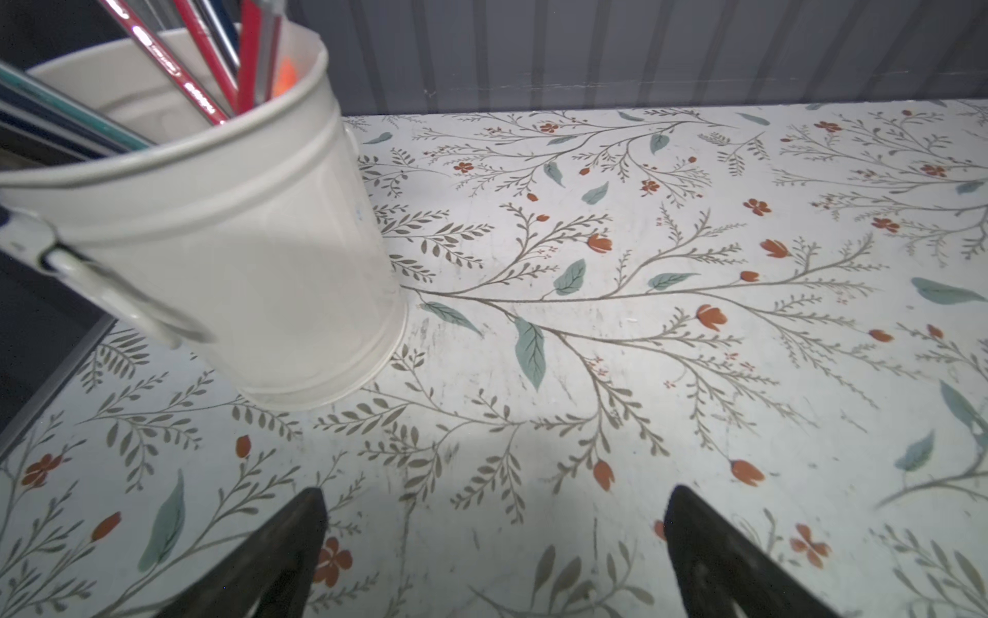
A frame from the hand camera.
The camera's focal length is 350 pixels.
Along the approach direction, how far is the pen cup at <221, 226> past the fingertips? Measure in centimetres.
3.1 centimetres.
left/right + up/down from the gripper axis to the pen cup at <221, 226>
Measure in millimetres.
Left by 74 millimetres and up by 64 millimetres.
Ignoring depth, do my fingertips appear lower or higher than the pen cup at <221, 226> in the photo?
Lower.
